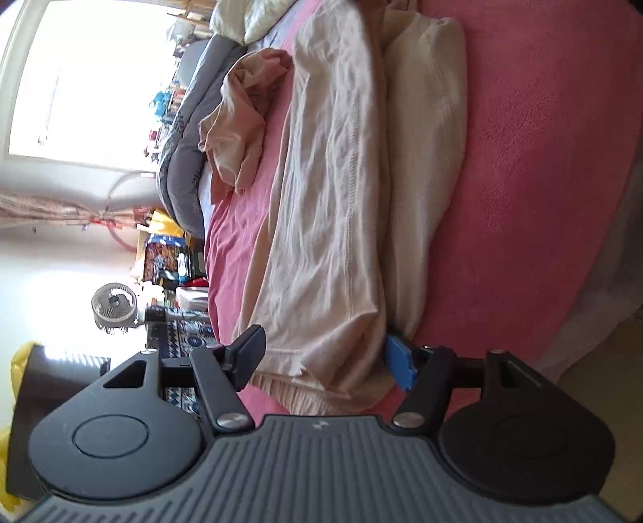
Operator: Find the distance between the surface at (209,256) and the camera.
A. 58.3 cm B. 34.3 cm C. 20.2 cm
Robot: A
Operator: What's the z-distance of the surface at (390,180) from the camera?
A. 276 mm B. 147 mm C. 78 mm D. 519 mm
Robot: B
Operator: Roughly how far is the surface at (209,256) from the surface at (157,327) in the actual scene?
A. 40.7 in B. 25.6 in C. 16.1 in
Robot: A
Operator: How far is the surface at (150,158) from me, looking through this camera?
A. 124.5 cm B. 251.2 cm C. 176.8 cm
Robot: B
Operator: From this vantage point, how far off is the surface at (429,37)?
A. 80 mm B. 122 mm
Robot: B
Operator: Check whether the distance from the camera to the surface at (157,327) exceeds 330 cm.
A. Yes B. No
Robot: B
